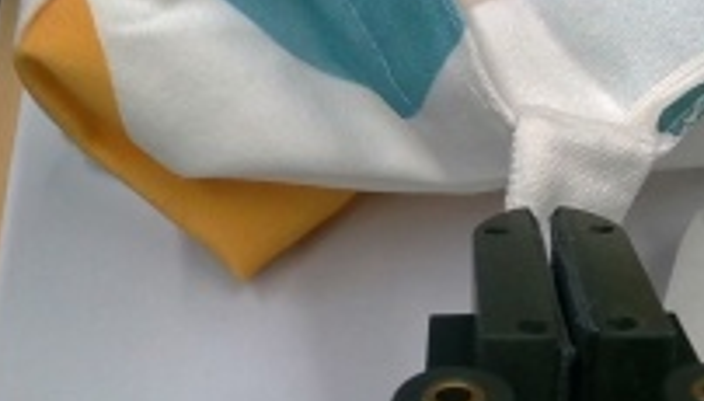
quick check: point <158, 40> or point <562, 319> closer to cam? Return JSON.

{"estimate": "point <562, 319>"}

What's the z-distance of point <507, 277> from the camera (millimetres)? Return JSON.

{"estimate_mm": 90}

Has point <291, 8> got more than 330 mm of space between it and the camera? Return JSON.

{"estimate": false}

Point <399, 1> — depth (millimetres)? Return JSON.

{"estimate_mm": 166}

